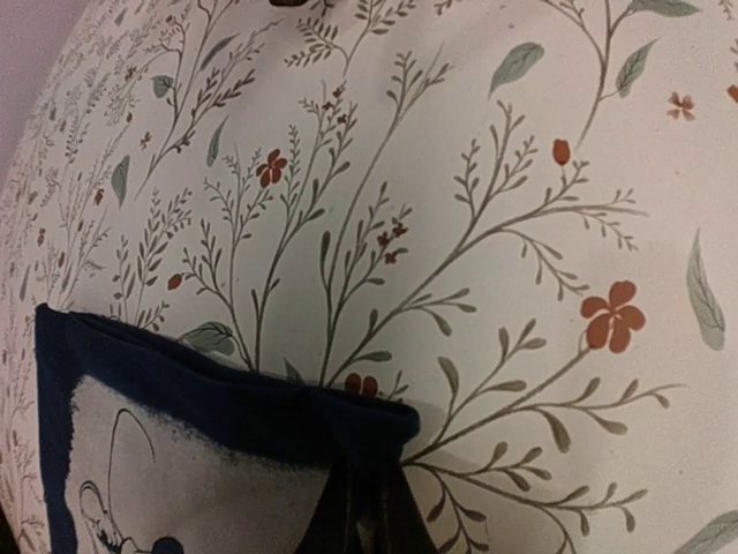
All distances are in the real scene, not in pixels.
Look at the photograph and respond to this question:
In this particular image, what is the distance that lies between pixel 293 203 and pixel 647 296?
0.11m

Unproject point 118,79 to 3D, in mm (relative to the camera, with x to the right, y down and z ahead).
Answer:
(-182, -141, 226)

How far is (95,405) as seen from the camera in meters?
0.13

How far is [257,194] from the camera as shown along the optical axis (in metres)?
0.14

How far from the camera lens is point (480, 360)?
0.10 m

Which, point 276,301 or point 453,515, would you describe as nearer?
point 453,515

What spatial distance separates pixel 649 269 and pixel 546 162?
1.64 inches

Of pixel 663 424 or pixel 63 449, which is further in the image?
pixel 63 449

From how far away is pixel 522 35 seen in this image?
110mm

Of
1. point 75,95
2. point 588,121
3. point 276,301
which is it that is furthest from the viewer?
point 75,95

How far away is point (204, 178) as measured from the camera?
0.15 m

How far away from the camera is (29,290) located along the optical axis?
0.23 m

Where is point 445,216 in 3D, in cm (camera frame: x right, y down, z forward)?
(2.3, -1.6, 11.0)

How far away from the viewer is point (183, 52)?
191mm

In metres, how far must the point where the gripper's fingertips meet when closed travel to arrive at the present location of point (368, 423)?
0.01

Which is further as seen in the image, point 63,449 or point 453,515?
point 63,449

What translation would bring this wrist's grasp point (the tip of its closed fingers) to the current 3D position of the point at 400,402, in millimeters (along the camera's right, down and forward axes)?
(9, -16, 11)

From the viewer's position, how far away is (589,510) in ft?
0.26

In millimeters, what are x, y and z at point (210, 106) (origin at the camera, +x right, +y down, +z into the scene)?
(-73, -78, 166)

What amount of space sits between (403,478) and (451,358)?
0.04 meters

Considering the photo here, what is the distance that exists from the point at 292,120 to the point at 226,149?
33 mm

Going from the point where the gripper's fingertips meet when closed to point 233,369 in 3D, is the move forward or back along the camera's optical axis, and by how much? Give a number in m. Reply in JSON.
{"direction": "forward", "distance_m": 0.035}

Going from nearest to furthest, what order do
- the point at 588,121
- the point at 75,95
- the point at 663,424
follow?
the point at 663,424
the point at 588,121
the point at 75,95

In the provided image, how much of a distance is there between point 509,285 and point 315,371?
0.06 meters

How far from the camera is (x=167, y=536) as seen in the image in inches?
4.14

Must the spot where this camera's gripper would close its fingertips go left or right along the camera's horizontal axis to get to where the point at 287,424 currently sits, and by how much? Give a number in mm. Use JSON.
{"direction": "left", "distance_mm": 23}

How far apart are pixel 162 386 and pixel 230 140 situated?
0.10m
